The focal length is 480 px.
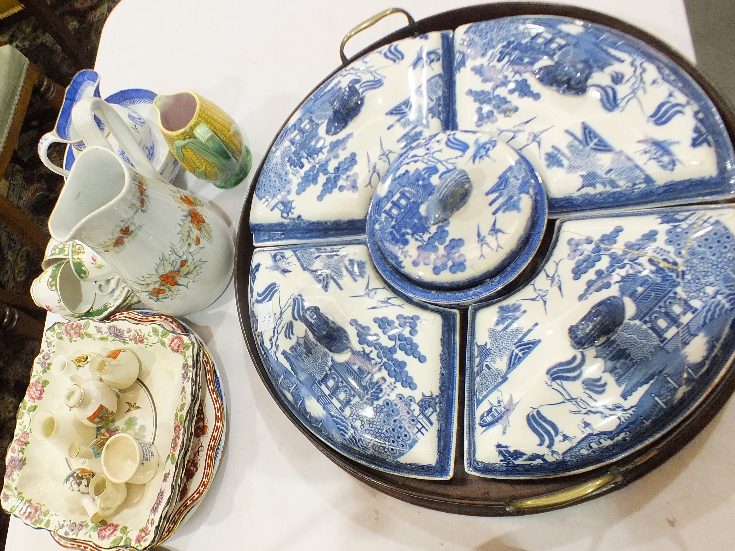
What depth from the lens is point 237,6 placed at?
117cm

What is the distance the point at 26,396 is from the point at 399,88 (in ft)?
2.94

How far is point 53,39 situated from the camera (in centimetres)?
244

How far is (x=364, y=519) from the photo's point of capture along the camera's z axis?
76 centimetres

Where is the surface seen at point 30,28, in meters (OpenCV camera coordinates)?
(-1.78, -1.31, 2.54)

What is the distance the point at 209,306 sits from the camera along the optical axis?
3.08 feet

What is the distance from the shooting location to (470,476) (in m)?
0.63

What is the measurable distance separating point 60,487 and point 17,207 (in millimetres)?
1513

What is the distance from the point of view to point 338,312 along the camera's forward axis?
0.66m

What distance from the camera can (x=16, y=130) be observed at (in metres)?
1.65

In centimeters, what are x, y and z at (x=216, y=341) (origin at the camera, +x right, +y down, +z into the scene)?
(-29, 13, 92)

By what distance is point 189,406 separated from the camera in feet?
2.60

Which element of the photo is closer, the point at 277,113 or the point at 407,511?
the point at 407,511

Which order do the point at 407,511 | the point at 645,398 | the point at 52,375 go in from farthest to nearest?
the point at 52,375 → the point at 407,511 → the point at 645,398

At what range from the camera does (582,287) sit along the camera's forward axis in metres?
0.57

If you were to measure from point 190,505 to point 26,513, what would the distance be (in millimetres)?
302

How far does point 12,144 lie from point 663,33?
192 cm

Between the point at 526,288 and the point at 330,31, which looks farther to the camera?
the point at 330,31

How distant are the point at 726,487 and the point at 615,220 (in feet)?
1.24

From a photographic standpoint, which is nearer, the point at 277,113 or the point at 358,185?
the point at 358,185

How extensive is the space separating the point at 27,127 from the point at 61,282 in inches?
64.0

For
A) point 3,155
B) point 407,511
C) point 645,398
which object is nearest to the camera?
point 645,398

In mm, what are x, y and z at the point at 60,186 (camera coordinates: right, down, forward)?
(-1393, -405, 2174)
